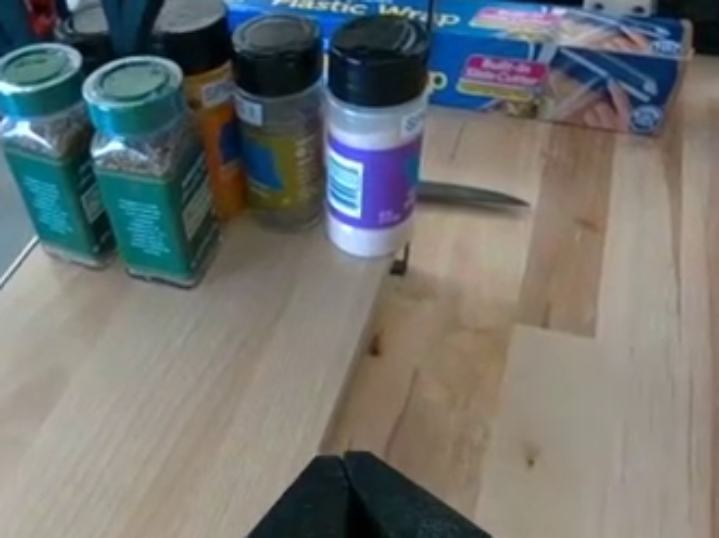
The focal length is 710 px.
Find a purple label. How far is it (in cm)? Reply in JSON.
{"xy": [374, 174], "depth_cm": 33.2}
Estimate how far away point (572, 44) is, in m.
0.468
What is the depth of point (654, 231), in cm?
43.4
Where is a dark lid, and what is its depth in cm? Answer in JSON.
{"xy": [379, 53], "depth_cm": 29.6}
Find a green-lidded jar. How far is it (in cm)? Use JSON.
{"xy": [44, 131], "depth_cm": 32.1}
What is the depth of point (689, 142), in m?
0.487
